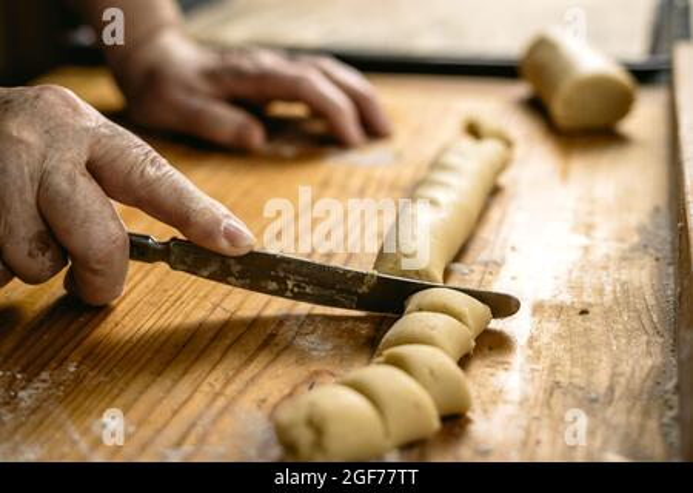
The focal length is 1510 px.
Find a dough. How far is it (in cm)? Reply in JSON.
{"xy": [445, 208], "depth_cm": 71.7}
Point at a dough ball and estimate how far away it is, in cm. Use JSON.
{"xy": [330, 425], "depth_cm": 55.3}
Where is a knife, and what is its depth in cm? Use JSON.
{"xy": [302, 279], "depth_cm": 64.8}
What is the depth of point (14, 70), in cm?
104.1
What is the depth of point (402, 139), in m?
0.89
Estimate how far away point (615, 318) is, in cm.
65.4
